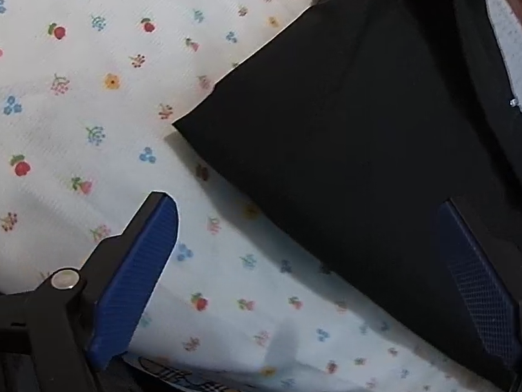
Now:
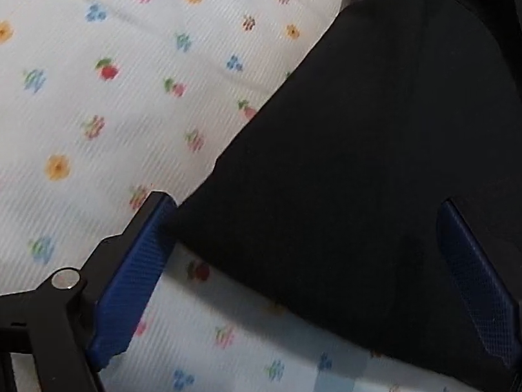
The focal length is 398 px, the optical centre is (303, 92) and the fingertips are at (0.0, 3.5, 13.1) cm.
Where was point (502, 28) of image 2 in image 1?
[440, 41]
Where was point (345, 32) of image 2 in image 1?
[306, 24]
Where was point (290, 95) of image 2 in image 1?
[264, 62]
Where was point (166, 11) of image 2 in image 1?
out of view
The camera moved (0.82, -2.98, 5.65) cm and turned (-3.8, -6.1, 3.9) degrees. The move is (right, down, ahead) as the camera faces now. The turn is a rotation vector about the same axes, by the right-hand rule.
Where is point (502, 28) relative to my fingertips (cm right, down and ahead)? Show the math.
Same point in image 1: (440, 41)
Lens distortion: too large to triangulate
Estimated depth: about 25.1 cm
Right of the camera: about 14.0 cm
Down from the camera: about -4.5 cm
From the fingertips = (right, down, depth) - fingertips = (14.0, -4.5, 25.1) - (0.0, 3.5, 13.1) = (14.0, -8.0, 12.0) cm
Between the fingers? no
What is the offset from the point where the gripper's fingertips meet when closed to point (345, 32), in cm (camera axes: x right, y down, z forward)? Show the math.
Same point in image 1: (306, 24)
Lens distortion: small
Corrected for the turn = (306, 24) rotated by (3.8, 6.1, -3.9) degrees = (343, -6)
Disparity in y = -6 - 32 = -38 px
Pixels from centre = -6 - 92 = -98 px
Depth = (focal length * move down - pixels from centre * move ahead) / disparity = (398 * (-2.98) - (-98) * 5.65) / (-38) = (-1186.04 - (-553.7)) / (-38) = -632.34 / (-38) = 16.6 cm
Right of the camera = (x - centre x) * depth / focal length = (345 - 303) * 16.6 / 398 = 1.8 cm
Down from the camera = (y - centre y) * depth / focal length = (32 - 92) * 16.6 / 398 = -2.5 cm
From the fingertips = (right, down, depth) - fingertips = (1.8, -2.5, 16.6) - (0.0, 3.5, 13.1) = (1.8, -6.0, 3.5) cm
Between the fingers? no
